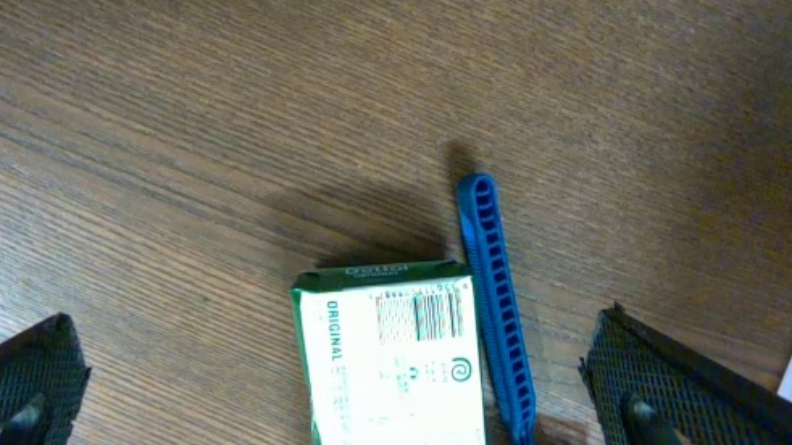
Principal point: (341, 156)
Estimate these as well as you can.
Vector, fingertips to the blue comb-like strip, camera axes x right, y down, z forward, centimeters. [4.7, -2.3, 8.0]
